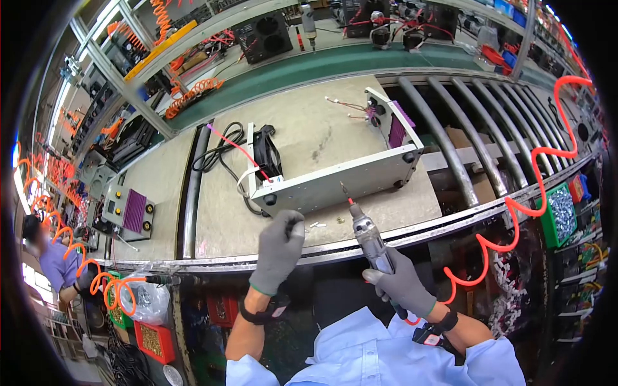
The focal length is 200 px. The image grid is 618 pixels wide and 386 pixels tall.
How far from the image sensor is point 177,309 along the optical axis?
0.447m

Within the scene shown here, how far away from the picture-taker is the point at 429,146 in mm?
1098

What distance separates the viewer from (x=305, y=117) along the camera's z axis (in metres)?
0.627

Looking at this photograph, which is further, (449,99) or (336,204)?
(449,99)

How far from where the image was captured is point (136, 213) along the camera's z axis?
504 mm

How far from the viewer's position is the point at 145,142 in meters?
0.816

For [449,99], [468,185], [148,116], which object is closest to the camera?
[468,185]

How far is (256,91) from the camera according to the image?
790 mm

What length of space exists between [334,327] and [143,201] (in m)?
0.798

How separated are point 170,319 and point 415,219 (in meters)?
0.777

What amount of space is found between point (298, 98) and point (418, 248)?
0.695 meters

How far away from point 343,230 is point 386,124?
11.48 inches

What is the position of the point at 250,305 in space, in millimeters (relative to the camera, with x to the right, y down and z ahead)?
(-113, 191, 298)

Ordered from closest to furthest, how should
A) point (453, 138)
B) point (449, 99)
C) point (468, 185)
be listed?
point (468, 185)
point (449, 99)
point (453, 138)

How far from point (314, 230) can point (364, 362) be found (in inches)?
12.51

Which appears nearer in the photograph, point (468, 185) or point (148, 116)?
point (468, 185)

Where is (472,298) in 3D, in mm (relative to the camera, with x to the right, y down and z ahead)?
(935, 604, 772)

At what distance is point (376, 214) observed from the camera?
0.454 metres

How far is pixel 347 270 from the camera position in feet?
1.754

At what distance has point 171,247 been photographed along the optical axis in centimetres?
53.4

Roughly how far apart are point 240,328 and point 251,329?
2.1cm

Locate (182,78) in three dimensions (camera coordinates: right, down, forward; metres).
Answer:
(-1.113, -0.998, 1.162)

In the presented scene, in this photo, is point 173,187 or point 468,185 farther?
point 173,187
